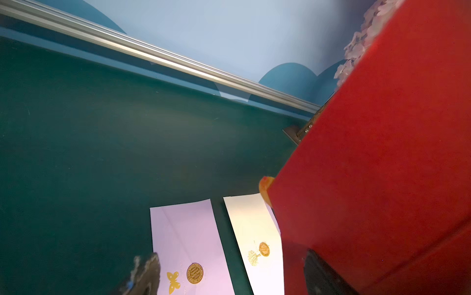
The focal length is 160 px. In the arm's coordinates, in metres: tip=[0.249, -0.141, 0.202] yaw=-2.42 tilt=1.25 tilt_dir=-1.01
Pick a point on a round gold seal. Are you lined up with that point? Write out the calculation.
Round gold seal: pixel (195, 268)
Spot straight below the gripper: (172, 294)
Gap right in the picture ≈ 0.027 m
Gap up in the picture ≈ 0.031 m
Picture right, in the arm's axes = (cos(yaw), sin(yaw)) = (cos(-2.42), sin(-2.42)) = (-0.751, -0.661)
Picture up, in the arm's axes = (-sin(yaw), cos(yaw)) = (0.661, -0.751)
Move = gap right · picture right + gap up · picture up = 0.027 · (-0.751, -0.661) + 0.031 · (0.661, -0.751) = (0.000, -0.041) m
Goal = tip + move = (0.249, -0.141) + (0.000, -0.041) = (0.249, -0.182) m
Distance to move = √(0.000² + (-0.041)²) = 0.041 m
Lined up (within 0.02 m)? 0.041 ≥ 0.02, so no
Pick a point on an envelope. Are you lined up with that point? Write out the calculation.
Envelope: pixel (187, 245)
Spot straight below the gripper: (172, 294)
Gap right in the picture ≈ 0.009 m
Gap up in the picture ≈ 0.060 m
Picture right, in the arm's axes = (cos(yaw), sin(yaw)) = (cos(-2.42), sin(-2.42)) = (-0.751, -0.661)
Picture up, in the arm's axes = (-sin(yaw), cos(yaw)) = (0.661, -0.751)
Move = gap right · picture right + gap up · picture up = 0.009 · (-0.751, -0.661) + 0.060 · (0.661, -0.751) = (0.033, -0.051) m
Goal = tip + move = (0.249, -0.141) + (0.033, -0.051) = (0.282, -0.192) m
Distance to move = √(0.033² + (-0.051)²) = 0.061 m
Lined up (within 0.02 m)? 0.061 ≥ 0.02, so no
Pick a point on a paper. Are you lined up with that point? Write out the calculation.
Paper: pixel (257, 235)
Spot straight below the gripper: (172, 294)
Gap right in the picture ≈ 0.144 m
Gap up in the picture ≈ 0.094 m
Picture right, in the arm's axes = (cos(yaw), sin(yaw)) = (cos(-2.42), sin(-2.42)) = (-0.751, -0.661)
Picture up, in the arm's axes = (-sin(yaw), cos(yaw)) = (0.661, -0.751)
Move = gap right · picture right + gap up · picture up = 0.144 · (-0.751, -0.661) + 0.094 · (0.661, -0.751) = (-0.046, -0.166) m
Goal = tip + move = (0.249, -0.141) + (-0.046, -0.166) = (0.203, -0.307) m
Distance to move = √((-0.046)² + (-0.166)²) = 0.172 m
Lined up (within 0.02 m)? 0.172 ≥ 0.02, so no
